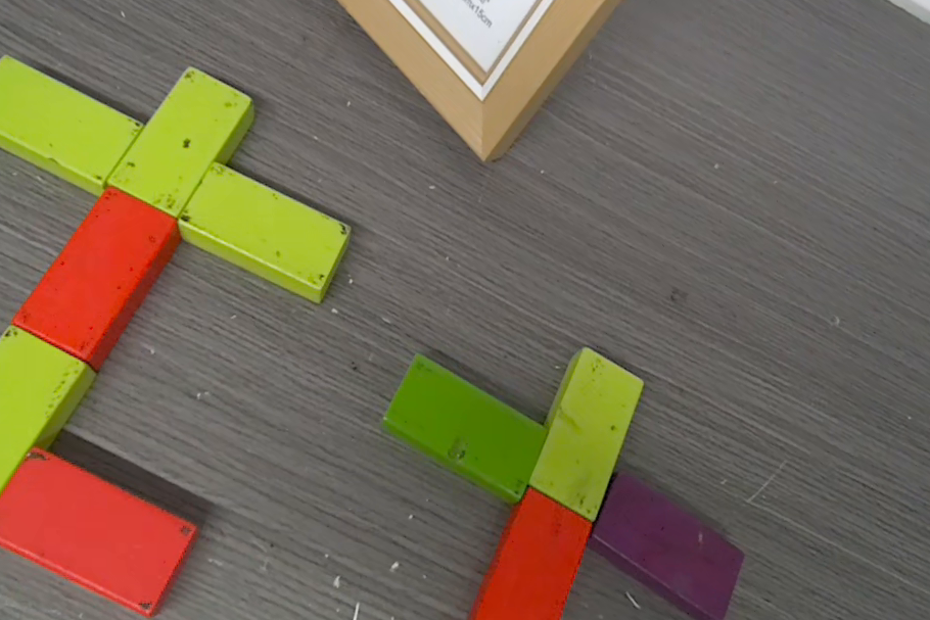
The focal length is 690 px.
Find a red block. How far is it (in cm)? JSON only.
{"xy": [103, 537], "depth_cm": 22.3}
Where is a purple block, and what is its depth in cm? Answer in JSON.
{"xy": [655, 541], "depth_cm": 26.2}
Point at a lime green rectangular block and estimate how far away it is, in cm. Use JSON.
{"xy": [14, 404], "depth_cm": 22.9}
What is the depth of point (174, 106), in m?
0.275
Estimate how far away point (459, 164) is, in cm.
31.4
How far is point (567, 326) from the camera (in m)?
0.298
